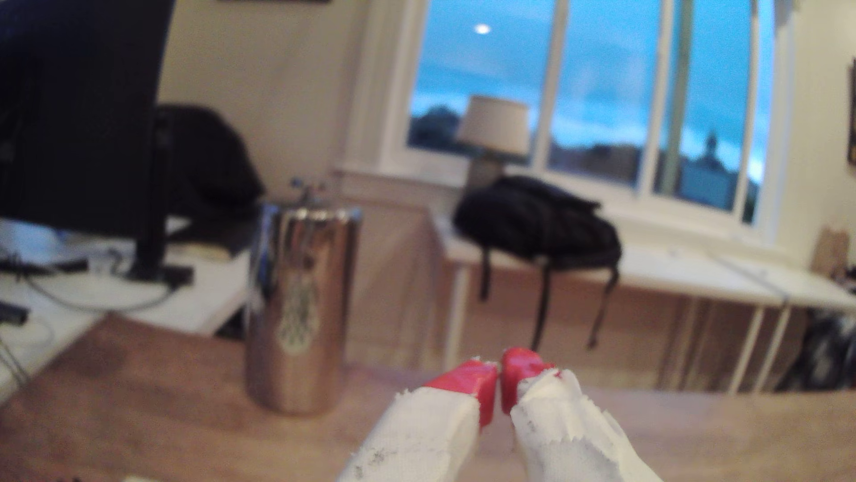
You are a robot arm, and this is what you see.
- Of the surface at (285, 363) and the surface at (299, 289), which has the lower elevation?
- the surface at (285, 363)
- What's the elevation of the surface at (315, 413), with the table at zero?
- 0.0 cm
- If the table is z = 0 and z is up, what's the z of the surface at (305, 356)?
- 5.0 cm
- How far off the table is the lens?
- 26.1 cm
